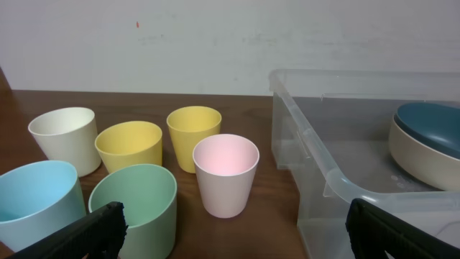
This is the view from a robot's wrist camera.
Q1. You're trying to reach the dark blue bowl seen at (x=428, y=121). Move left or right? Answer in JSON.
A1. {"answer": "right"}

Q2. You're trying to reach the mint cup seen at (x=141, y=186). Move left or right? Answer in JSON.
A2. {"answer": "left"}

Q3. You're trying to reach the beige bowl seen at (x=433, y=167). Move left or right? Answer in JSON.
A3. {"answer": "right"}

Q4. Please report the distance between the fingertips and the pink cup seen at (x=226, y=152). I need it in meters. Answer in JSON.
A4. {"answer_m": 0.209}

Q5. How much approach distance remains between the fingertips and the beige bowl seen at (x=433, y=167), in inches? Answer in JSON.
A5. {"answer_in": 7.1}

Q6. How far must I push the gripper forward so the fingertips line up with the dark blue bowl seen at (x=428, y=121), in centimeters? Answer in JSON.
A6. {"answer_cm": 27.6}

